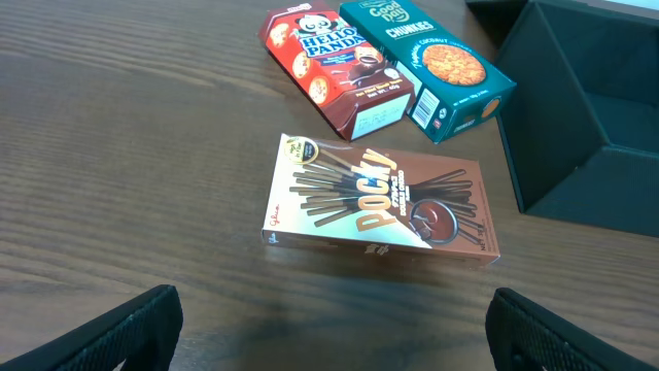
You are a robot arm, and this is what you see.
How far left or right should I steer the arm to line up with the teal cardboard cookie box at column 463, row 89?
Looks like 105mm right.
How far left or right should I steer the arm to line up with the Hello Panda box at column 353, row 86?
Looks like 17mm right.
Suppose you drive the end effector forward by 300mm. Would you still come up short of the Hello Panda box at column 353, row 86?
No.
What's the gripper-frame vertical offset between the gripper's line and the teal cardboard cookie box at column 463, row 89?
It's 25mm up.
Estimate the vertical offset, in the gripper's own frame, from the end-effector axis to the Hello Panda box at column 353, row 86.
You need 30mm up.
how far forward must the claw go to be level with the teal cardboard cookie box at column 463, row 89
Looks like 202mm.
